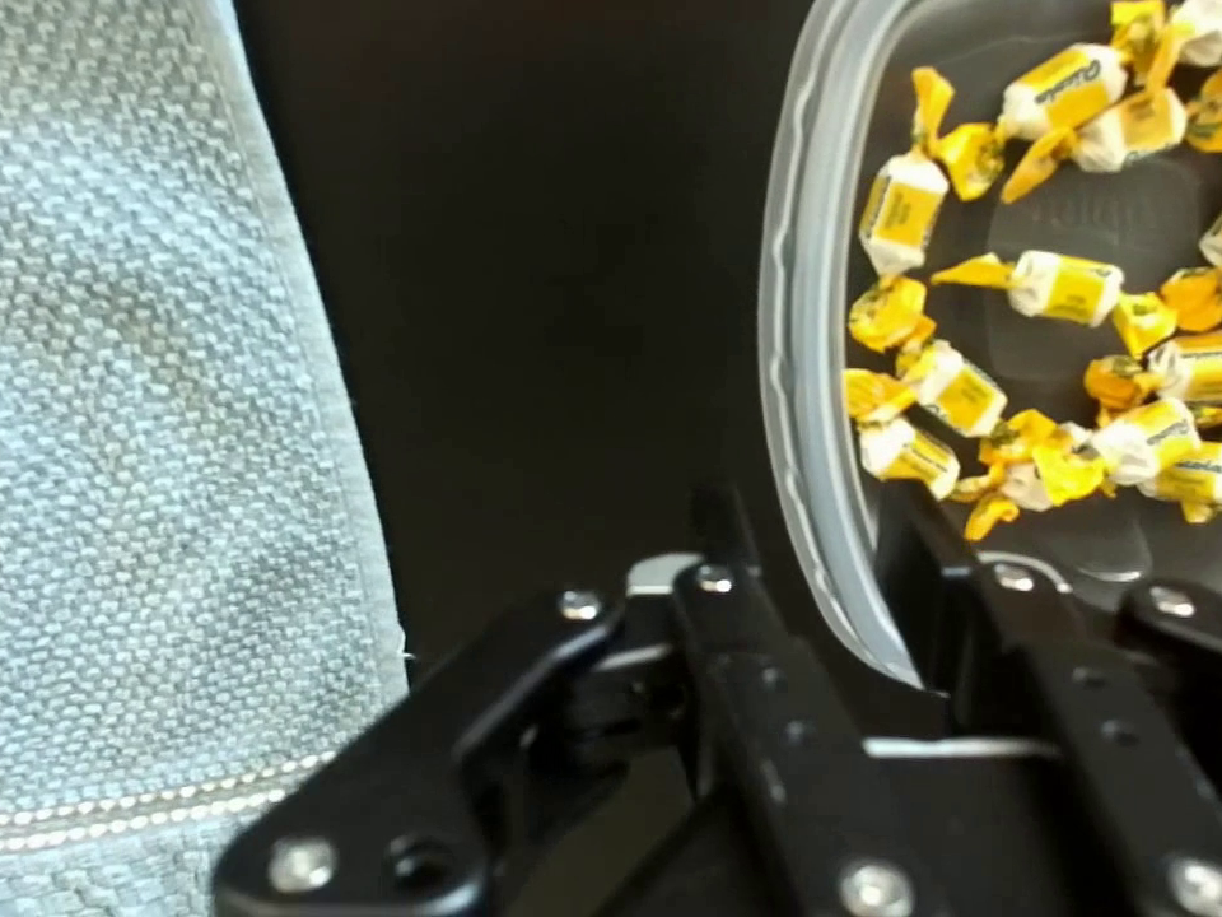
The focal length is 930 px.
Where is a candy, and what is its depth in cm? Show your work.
Position in the image: (885, 313)
Edges: (878, 282), (899, 344)
Apparent span = √((899 − 878)² + (344 − 282)²) = 65 px
Real span ≈ 1.6 cm
Depth = focal length × real span ÷ apparent span = 930 × 1.6 ÷ 65 = 22.9 cm
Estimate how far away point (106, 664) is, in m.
0.241
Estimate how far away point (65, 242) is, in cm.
20.3
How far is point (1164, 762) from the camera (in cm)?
8.5
